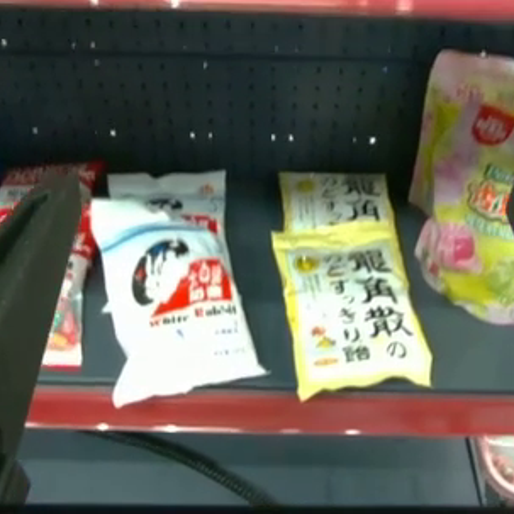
Q1. How wide do my fingers need to spread to hold the yellow bag near <343, 302> (cm)?
A1. 11.4

Q2. How far is the white bag near <165, 294> from the yellow bag near <343, 302> (cm)?
A2. 16.2

